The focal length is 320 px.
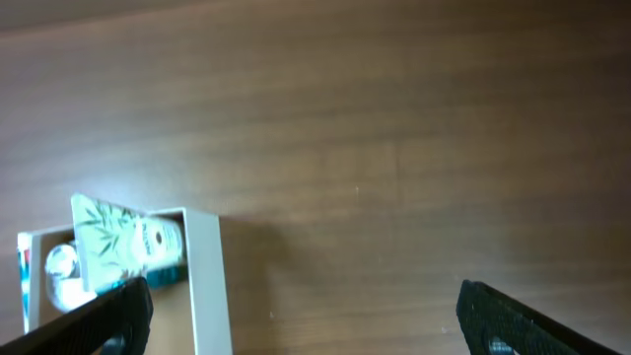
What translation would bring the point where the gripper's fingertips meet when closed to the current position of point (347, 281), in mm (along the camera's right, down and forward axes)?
(46, 103, 326)

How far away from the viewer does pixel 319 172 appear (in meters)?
0.46

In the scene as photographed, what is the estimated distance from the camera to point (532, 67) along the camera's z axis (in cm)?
46.7

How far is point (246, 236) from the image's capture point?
0.44 meters

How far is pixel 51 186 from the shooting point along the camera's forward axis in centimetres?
48.2

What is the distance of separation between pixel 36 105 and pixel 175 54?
241 millimetres

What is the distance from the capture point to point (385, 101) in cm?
47.2

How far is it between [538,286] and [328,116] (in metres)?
0.36

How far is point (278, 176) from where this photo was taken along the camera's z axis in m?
0.46

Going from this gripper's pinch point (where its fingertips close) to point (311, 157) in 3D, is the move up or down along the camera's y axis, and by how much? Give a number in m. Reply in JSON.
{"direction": "up", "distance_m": 0.063}

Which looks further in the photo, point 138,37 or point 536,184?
point 138,37

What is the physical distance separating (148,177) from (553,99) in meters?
0.60

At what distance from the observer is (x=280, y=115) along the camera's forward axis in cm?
47.9

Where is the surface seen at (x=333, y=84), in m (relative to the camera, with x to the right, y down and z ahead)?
(0.032, -0.139, 0.484)

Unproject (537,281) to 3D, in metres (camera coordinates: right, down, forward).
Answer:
(0.287, 0.134, 0.404)

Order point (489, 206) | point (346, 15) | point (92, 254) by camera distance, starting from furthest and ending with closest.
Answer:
point (346, 15) > point (489, 206) > point (92, 254)

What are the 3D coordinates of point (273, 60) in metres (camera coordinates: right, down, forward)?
(-0.061, -0.182, 0.500)

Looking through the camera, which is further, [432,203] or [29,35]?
[29,35]

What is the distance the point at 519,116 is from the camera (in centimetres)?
45.2

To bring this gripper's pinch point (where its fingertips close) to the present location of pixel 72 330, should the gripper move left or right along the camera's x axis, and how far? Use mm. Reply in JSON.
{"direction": "left", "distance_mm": 48}

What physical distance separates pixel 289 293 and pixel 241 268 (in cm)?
7.4

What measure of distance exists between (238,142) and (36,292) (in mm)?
293

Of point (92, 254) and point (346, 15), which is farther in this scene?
point (346, 15)

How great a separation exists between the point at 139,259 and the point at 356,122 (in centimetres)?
32.3

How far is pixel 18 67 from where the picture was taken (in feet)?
1.75

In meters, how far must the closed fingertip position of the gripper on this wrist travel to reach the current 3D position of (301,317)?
0.35

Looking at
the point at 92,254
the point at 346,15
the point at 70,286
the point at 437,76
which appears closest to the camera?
the point at 92,254
